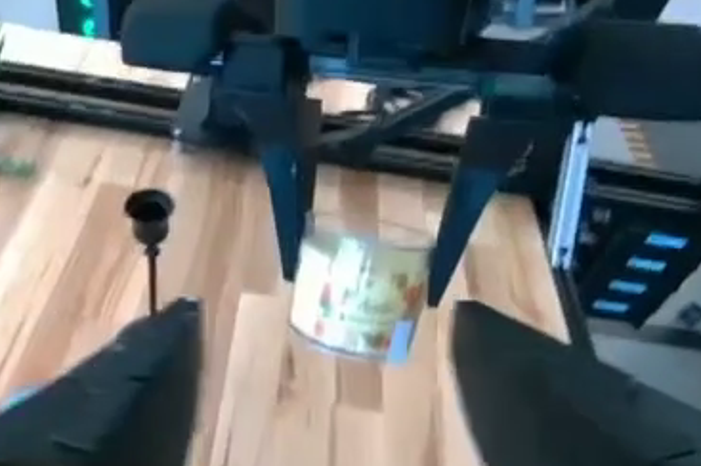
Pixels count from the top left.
**Question:** With the gripper opened to 0.026 m, will the cup seen at 360,275 fit between the fingers? Yes or no?
**Answer:** No

